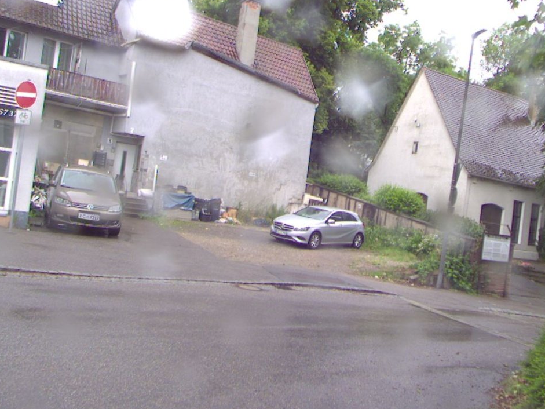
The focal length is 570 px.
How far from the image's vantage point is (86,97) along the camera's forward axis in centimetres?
2398

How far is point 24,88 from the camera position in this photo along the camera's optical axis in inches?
501

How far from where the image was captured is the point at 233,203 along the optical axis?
89.2ft

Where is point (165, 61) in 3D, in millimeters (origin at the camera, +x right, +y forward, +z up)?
(-4647, 25413, 6011)

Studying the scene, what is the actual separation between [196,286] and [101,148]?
16.6 m

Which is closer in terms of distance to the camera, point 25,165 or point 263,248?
point 25,165

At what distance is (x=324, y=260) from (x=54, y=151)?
13.2 m

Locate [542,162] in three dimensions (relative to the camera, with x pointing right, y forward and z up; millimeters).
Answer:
(16515, 34023, 2466)

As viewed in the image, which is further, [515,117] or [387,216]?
[515,117]

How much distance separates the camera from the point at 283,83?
90.7ft

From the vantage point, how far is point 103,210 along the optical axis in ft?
50.0

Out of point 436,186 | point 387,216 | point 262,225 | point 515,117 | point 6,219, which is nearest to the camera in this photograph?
point 6,219

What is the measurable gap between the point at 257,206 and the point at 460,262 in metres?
11.3

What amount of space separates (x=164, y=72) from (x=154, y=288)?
57.3ft

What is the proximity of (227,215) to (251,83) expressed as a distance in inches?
241

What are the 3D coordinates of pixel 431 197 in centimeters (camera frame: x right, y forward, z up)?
(914, 3221, 39)

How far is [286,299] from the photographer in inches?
415

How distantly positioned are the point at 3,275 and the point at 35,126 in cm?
655

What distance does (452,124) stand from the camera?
104 ft

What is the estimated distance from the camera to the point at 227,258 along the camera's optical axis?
1562 cm

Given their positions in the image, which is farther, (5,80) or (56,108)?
(56,108)

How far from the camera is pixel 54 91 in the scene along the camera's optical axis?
80.0 feet

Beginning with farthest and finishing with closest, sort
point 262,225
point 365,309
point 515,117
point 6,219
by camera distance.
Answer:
point 515,117 → point 262,225 → point 6,219 → point 365,309
